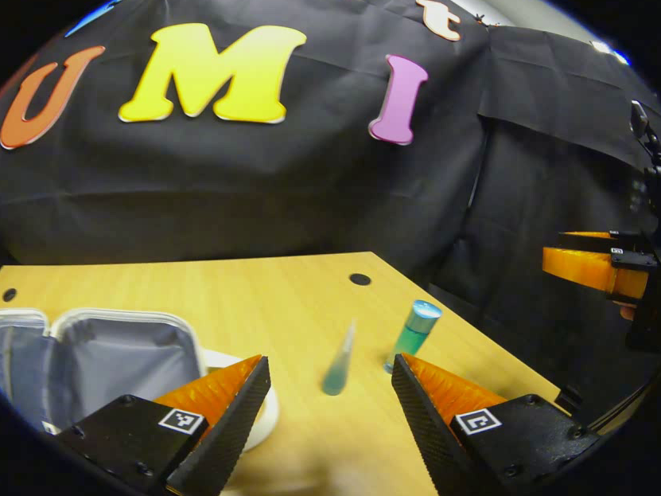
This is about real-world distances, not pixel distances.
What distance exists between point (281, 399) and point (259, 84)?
1.990 feet

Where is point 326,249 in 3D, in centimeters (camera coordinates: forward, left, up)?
(65.5, 1.0, -0.5)

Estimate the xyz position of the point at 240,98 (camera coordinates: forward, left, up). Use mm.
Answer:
(396, 181, 338)

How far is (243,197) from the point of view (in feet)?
1.630

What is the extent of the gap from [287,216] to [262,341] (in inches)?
12.76

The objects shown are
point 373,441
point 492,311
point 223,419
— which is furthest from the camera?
point 492,311

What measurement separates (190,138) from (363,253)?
55.4cm

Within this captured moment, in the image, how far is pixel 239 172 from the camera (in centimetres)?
46.9

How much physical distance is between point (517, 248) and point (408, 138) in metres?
0.551

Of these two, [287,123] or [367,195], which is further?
[367,195]

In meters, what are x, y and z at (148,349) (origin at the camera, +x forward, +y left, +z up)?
(0.251, 0.250, -0.153)

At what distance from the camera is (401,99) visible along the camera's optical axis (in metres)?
0.519

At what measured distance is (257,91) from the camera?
402 millimetres

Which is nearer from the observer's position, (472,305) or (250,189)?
(250,189)

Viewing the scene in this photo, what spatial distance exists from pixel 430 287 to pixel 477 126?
67.9 centimetres

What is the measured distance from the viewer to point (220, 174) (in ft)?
1.488

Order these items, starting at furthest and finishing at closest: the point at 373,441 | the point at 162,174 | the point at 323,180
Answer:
the point at 323,180 → the point at 162,174 → the point at 373,441

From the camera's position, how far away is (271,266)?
561 millimetres

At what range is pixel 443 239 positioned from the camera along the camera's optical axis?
79.4 centimetres

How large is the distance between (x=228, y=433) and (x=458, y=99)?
2.938 ft

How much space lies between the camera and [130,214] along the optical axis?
395 millimetres

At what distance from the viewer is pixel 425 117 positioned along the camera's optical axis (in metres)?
0.570

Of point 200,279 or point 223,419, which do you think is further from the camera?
point 200,279
